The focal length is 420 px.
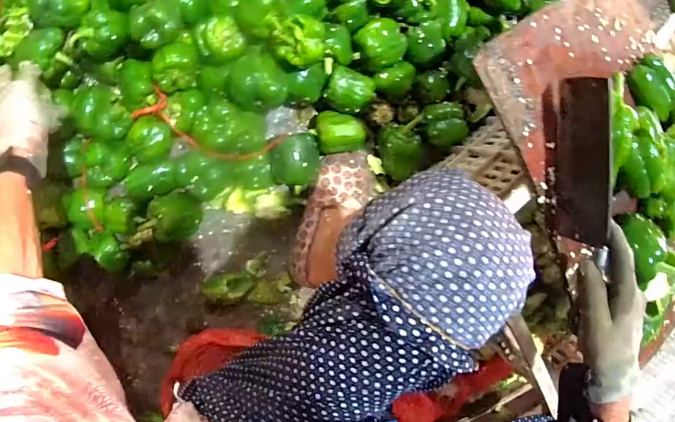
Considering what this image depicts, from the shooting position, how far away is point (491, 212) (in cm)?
25.4

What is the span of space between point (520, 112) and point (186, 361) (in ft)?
1.988

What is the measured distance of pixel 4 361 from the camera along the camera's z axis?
0.195m

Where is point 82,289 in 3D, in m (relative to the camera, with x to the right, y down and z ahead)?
(-0.409, 0.132, 0.588)

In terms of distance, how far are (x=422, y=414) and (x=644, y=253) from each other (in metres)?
0.456

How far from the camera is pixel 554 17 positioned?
0.360 metres

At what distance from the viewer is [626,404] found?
0.271 meters

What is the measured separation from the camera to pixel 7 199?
0.988 feet

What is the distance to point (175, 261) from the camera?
2.072 ft

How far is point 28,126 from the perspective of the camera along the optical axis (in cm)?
35.1

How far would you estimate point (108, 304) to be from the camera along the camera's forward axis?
0.618 metres

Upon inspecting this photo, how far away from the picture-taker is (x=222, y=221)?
62.7 centimetres

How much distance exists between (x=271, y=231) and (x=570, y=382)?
47.0 cm

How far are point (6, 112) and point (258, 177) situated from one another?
0.369 meters

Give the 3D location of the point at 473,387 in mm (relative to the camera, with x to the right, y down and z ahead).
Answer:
(278, 340, 749)

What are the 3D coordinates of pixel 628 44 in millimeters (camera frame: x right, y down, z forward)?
(362, -191, 391)
